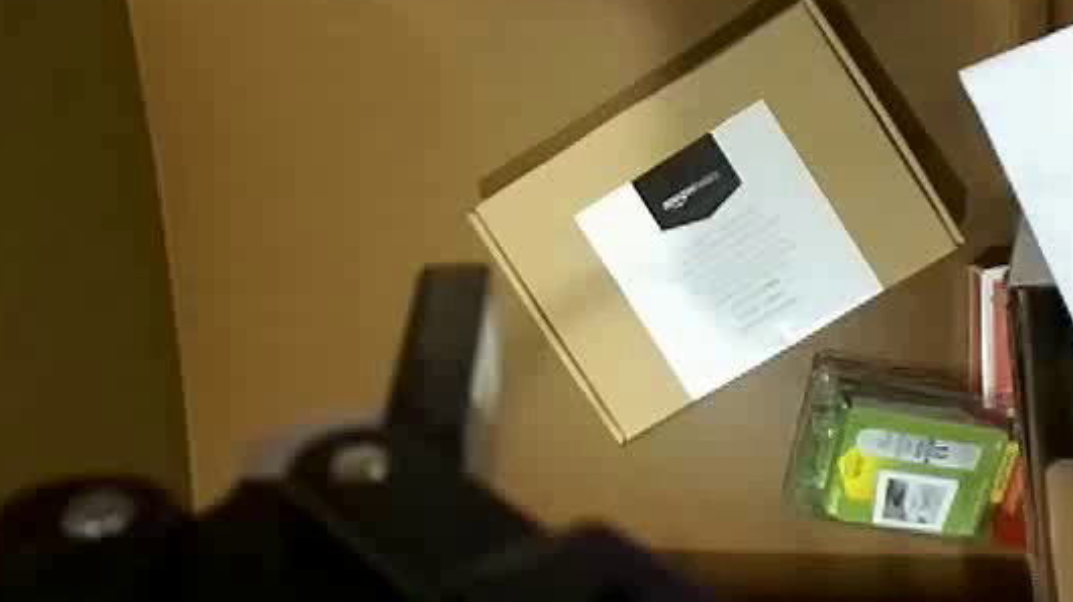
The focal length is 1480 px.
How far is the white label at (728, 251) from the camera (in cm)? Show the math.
Real size ≈ 13.0 cm
Edge pixels: (634, 310), (823, 193)
Size in the image = √((823 − 634)² + (310 − 193)²) = 222 px
Depth = focal length × real size ÷ size in the image = 1480 × 13.0 ÷ 222 = 86.7 cm
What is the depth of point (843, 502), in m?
0.876
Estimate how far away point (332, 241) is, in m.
0.950
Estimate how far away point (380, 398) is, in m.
0.960
